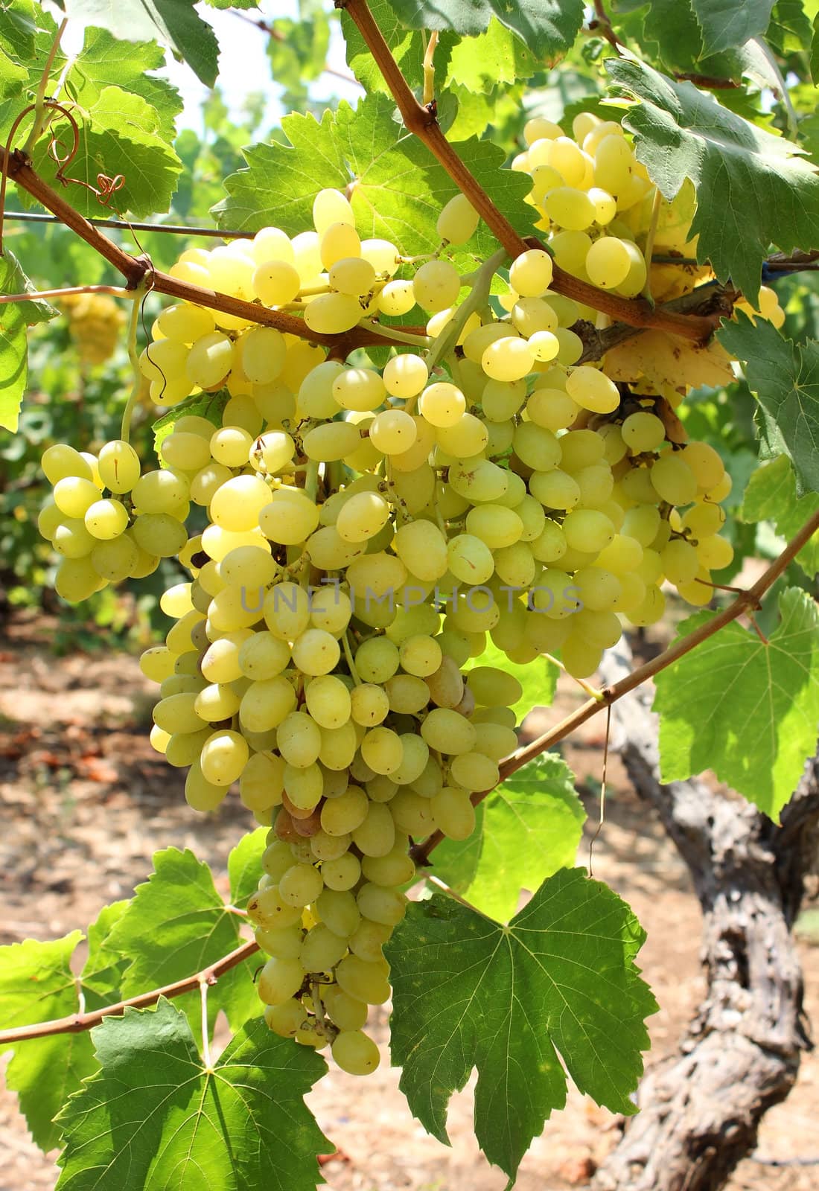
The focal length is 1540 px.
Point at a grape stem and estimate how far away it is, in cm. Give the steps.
Location: (133, 363)
Endpoints: (127, 441), (143, 280)
Size in the image = √((143 - 127)² + (441 - 280)²) = 162 px
Real size ≈ 6.2 cm
Depth = focal length · real size / size in the image = 1540 · 6.2 / 162 = 58.9 cm
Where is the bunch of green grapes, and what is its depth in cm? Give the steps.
Location: (383, 554)
Endpoints: (269, 1018), (540, 125)
Size in the image = √((540 - 269)² + (1018 - 125)²) = 933 px
Real size ≈ 36.2 cm
Depth = focal length · real size / size in the image = 1540 · 36.2 / 933 = 59.8 cm
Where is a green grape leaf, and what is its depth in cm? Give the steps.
Location: (368, 174)
Endpoints: (225, 179), (528, 186)
Size in the image = √((528 - 225)² + (186 - 179)²) = 303 px
Real size ≈ 13.3 cm
Depth = focal length · real size / size in the image = 1540 · 13.3 / 303 = 67.6 cm
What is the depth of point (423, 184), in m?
0.676
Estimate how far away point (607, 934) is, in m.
0.647
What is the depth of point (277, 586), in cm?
56.0
